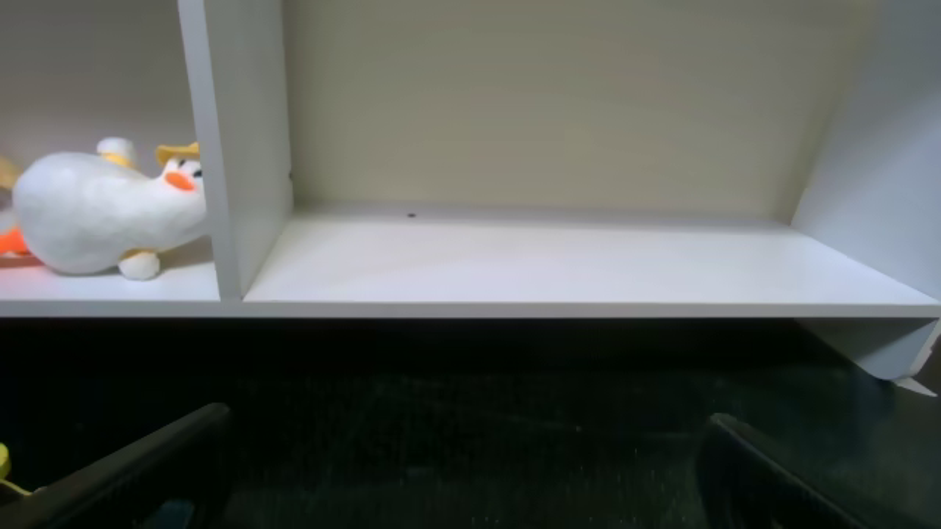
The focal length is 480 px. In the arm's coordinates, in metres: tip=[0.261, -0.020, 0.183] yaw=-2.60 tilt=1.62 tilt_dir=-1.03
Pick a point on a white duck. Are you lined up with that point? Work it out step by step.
White duck: at (102, 213)
Spot straight below the gripper: below the picture
Error right in the picture ~ -0.224 m
Error up in the picture ~ 0.196 m
Picture right, in the arm's axes = (cos(yaw), sin(yaw)) = (cos(-2.60), sin(-2.60)) = (-0.857, -0.516)
Picture up, in the arm's axes = (-sin(yaw), cos(yaw)) = (0.516, -0.857)
Move = error right * picture right + error up * picture up = -0.224 * (-0.857, -0.516) + 0.196 * (0.516, -0.857) = (0.293, -0.052) m
Goal = tip + move = (0.261, -0.020) + (0.293, -0.052) = (0.554, -0.072) m
Distance to move = sqrt(0.293**2 + (-0.052)**2) = 0.298 m
Lined up (within 0.02 m)? 0.298 >= 0.02, so no
